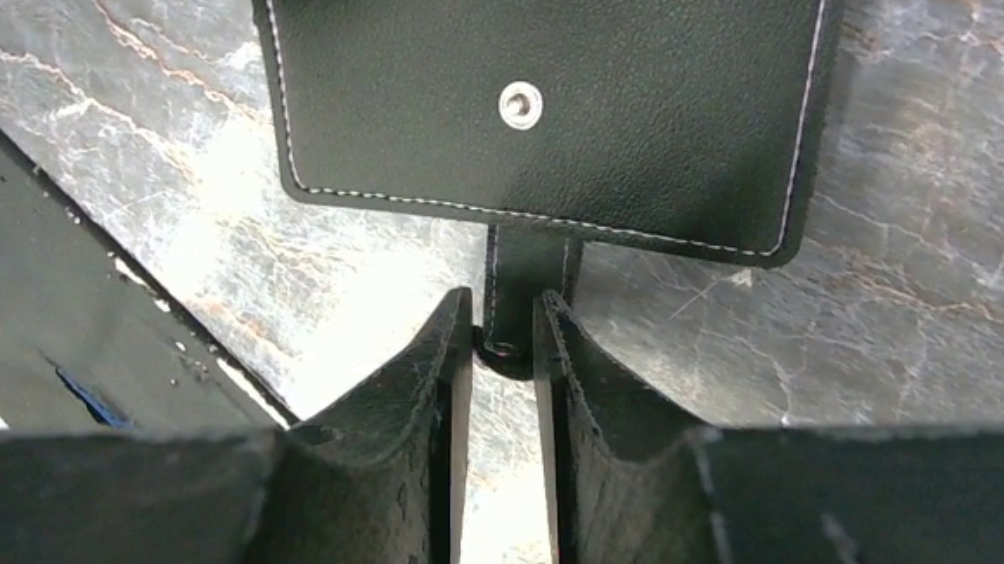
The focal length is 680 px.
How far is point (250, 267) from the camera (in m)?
0.191
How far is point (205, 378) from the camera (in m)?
0.213
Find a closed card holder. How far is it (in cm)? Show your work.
Location: (551, 16)
Edge pixels: (260, 38), (836, 38)
Size in the image = 836 − 260 = 576 px
Actual size ≈ 10.6 cm
Depth = focal length × actual size ÷ size in the image = 680 × 10.6 ÷ 576 = 12.5 cm
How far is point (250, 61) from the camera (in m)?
0.168
